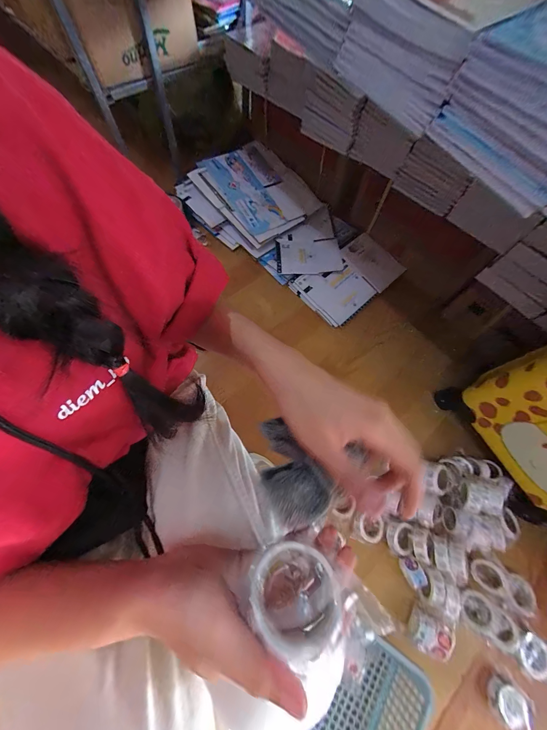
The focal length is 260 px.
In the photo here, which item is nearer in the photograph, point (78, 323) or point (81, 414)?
point (78, 323)

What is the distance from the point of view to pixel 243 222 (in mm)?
812

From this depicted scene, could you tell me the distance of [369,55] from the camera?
308 millimetres

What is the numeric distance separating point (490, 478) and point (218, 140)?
149.3 cm

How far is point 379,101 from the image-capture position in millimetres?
353

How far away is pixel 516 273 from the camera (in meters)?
0.58

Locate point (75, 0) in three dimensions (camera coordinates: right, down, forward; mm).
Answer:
(-467, -858, 624)

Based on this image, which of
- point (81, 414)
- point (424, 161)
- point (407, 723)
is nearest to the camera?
point (81, 414)

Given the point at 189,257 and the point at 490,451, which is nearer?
the point at 189,257

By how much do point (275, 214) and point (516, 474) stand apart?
2.994ft

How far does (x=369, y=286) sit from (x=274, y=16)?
574 millimetres

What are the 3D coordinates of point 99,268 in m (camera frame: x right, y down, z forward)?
(-0.113, -0.063, 0.172)

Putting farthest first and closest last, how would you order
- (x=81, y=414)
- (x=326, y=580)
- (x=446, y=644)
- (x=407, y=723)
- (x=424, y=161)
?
(x=424, y=161) → (x=446, y=644) → (x=407, y=723) → (x=81, y=414) → (x=326, y=580)

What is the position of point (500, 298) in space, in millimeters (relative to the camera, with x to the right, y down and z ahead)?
(542, -159, 633)

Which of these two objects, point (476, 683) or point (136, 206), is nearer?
point (136, 206)

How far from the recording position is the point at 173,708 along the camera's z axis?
209mm

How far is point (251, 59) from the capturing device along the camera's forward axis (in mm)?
731

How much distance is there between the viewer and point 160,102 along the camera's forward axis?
74.4cm

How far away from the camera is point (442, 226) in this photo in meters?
0.66

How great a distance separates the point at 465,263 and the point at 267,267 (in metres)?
0.53

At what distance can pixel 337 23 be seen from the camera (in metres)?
0.32

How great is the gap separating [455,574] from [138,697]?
1.932 ft

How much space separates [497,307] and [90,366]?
843mm
